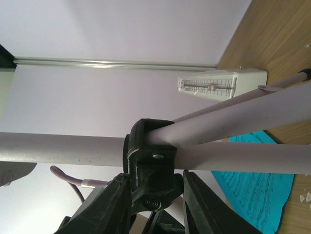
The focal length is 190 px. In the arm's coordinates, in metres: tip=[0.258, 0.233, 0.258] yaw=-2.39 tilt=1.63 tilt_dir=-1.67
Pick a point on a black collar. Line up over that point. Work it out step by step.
Black collar: pixel (148, 146)
Where the gripper would land: (169, 184)
Gap right in the picture ≈ 0.016 m, after correcting for the viewing angle (in raw pixels, the point is left of the landing spot)
Gap up in the picture ≈ -0.004 m
Picture right, in the arm's axes = (cos(yaw), sin(yaw)) = (cos(-2.39), sin(-2.39)) = (-0.731, -0.683)
Picture up, in the arm's axes = (-sin(yaw), cos(yaw)) = (0.683, -0.731)
Move = gap right × picture right + gap up × picture up = 0.016 × (-0.731, -0.683) + (-0.004) × (0.683, -0.731) = (-0.014, -0.008) m
Goal = tip + move = (0.258, 0.233) + (-0.014, -0.008) = (0.244, 0.225) m
Distance to move = √((-0.014)² + (-0.008)²) = 0.016 m
Lined up to begin with (within 0.02 m)? 0.016 < 0.02, so yes
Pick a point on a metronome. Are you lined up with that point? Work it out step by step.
Metronome: pixel (214, 85)
Where the gripper would land: (169, 184)
Gap right in the picture ≈ 0.255 m
Gap up in the picture ≈ 0.299 m
Picture right, in the arm's axes = (cos(yaw), sin(yaw)) = (cos(-2.39), sin(-2.39)) = (-0.731, -0.683)
Picture up, in the arm's axes = (-sin(yaw), cos(yaw)) = (0.683, -0.731)
Move = gap right × picture right + gap up × picture up = 0.255 × (-0.731, -0.683) + 0.299 × (0.683, -0.731) = (0.018, -0.393) m
Goal = tip + move = (0.258, 0.233) + (0.018, -0.393) = (0.276, -0.160) m
Distance to move = √(0.018² + (-0.393)²) = 0.393 m
Lined up (within 0.02 m)? 0.393 ≥ 0.02, so no
